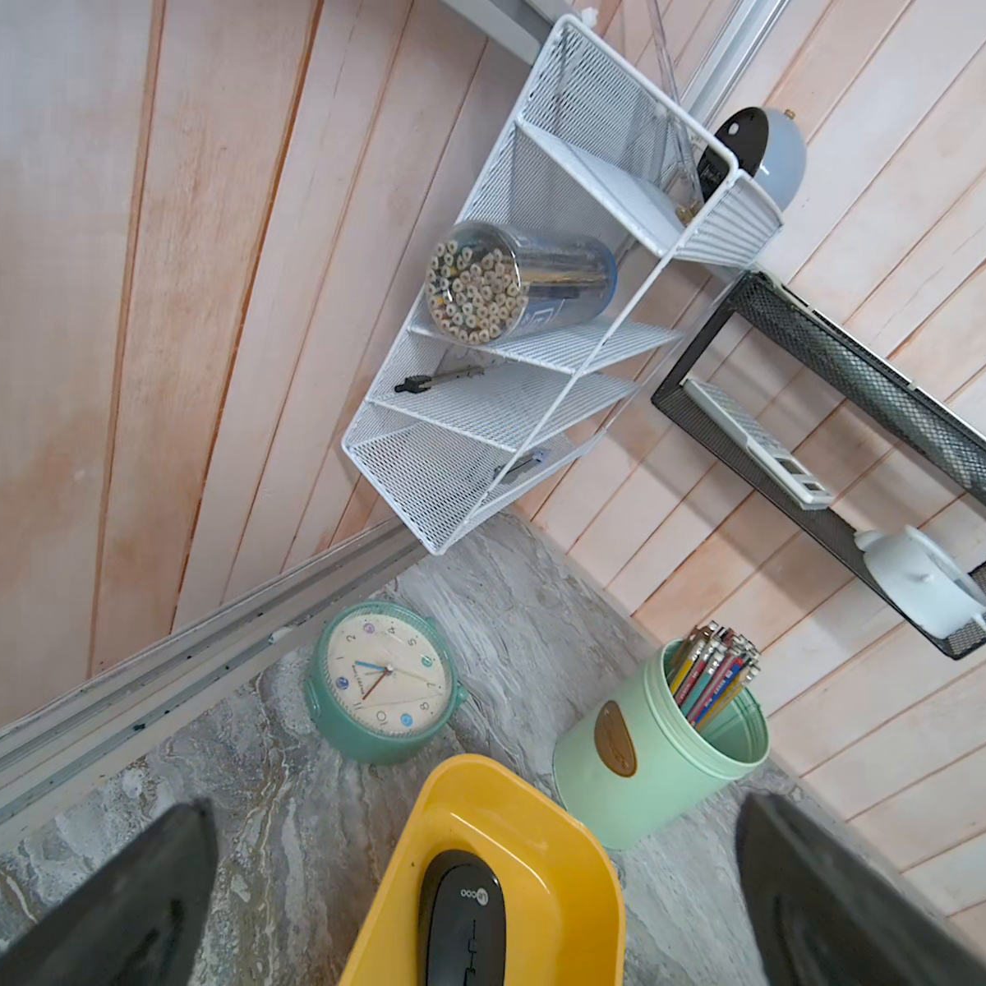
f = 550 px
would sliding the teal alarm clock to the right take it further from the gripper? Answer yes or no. no
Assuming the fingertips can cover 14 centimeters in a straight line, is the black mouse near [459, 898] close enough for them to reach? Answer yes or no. no
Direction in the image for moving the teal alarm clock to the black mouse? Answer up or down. down
